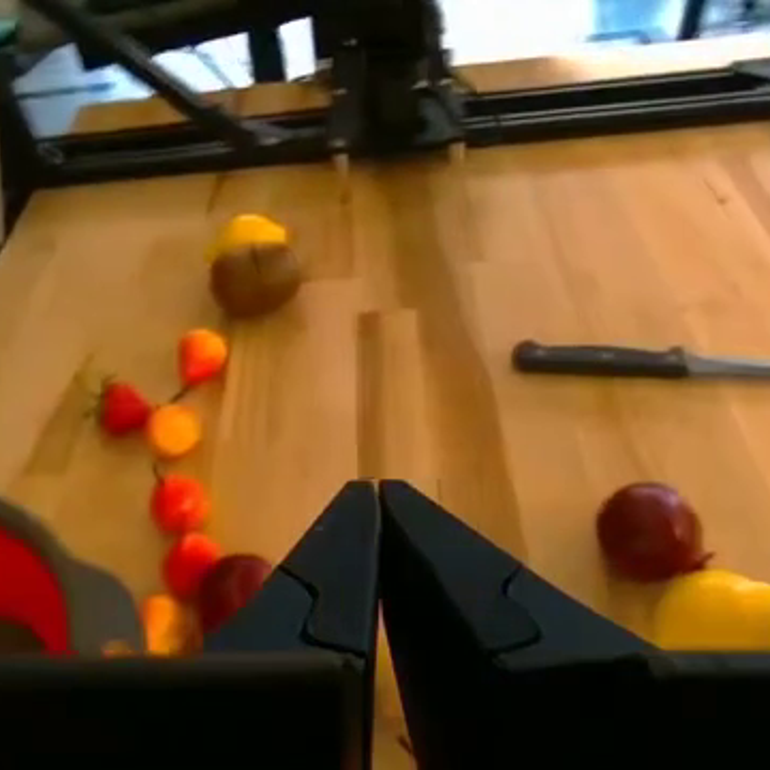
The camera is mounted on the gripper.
How much distance separates the camera from the fruit at (717, 612) in inches?
Answer:
11.7
Should the gripper go up or down in the onboard camera view so it's aimed squarely at the fruit at (717, 612)?
Answer:
down
Gripper aimed at the yellow lemon at (251, 232), within 1.7 in?
Answer:
no
I need to center on the fruit at (717, 612). Shift left or right?
Answer:
right
